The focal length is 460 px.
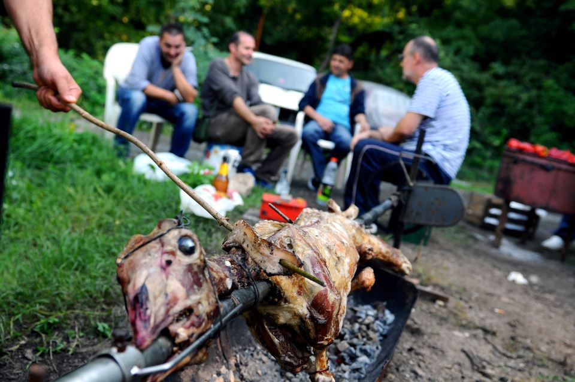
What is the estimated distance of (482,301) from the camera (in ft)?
14.5

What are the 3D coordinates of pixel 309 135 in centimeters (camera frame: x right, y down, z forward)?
(30, -77, 636)

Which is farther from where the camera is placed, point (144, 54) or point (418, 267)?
point (144, 54)

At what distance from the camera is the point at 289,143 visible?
628 centimetres

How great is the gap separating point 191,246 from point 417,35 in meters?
16.0

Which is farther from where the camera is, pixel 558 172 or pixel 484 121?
pixel 484 121

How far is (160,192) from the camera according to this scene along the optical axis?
15.0 feet

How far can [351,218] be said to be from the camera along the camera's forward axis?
115 inches

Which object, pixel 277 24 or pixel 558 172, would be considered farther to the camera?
pixel 277 24

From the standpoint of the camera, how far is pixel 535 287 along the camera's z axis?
5.20 metres

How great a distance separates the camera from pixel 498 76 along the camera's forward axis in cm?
1443

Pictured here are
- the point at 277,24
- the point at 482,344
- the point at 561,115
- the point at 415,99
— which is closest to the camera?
the point at 482,344

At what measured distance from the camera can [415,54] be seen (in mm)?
4906

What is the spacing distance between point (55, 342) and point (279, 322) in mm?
1404

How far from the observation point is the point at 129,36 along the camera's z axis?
15102 millimetres

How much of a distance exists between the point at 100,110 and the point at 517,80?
11794mm

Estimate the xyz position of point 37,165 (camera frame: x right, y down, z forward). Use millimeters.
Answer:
(-2683, -273, 4969)

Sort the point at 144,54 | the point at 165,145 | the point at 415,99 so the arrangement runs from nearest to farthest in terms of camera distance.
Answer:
the point at 415,99, the point at 144,54, the point at 165,145

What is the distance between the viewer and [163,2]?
13266mm

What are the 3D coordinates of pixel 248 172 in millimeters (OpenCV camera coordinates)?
(-517, -249, 6102)

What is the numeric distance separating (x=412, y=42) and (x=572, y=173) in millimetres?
2832

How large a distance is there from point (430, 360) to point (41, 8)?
309 cm

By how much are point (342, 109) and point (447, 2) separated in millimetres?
13265
